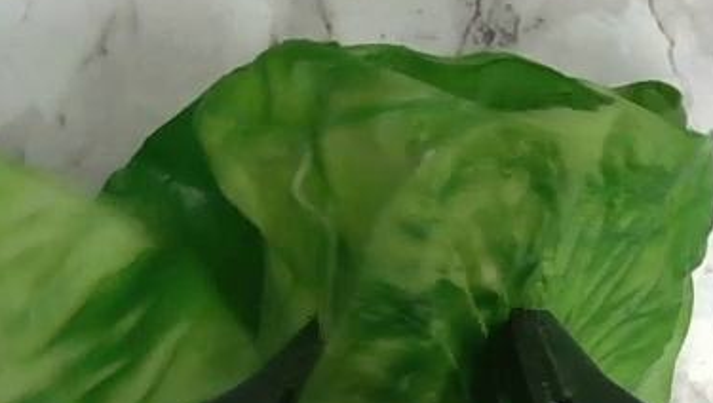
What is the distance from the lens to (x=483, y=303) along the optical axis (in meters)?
0.128

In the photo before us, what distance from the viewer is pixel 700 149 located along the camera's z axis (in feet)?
0.472

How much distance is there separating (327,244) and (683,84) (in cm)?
9.2

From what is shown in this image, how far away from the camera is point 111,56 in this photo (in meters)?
0.169

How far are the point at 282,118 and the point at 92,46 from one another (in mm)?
48

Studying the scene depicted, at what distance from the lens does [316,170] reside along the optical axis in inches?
5.35

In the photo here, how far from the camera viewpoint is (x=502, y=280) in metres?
0.130

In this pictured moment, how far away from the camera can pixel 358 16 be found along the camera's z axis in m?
0.168

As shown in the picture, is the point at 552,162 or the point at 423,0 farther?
the point at 423,0

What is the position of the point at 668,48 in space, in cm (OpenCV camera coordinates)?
(6.7, -3.3, 17.0)

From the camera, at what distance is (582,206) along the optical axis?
13.2cm

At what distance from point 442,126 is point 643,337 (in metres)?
0.058

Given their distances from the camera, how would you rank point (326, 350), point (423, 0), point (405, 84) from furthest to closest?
1. point (423, 0)
2. point (405, 84)
3. point (326, 350)

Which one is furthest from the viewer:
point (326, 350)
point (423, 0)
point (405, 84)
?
point (423, 0)

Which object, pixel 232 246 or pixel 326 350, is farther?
pixel 232 246

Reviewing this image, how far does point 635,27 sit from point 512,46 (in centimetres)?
2.7

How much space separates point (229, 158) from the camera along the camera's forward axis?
144mm

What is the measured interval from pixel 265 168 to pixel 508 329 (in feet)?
0.158

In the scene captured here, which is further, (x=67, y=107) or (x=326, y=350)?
(x=67, y=107)

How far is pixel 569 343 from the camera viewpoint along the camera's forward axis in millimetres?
117

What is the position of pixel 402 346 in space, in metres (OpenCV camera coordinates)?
(0.007, 0.021, 0.121)

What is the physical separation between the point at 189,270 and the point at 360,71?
4.5 centimetres

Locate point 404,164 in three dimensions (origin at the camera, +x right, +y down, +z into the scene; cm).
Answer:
(0.8, -0.6, 12.8)
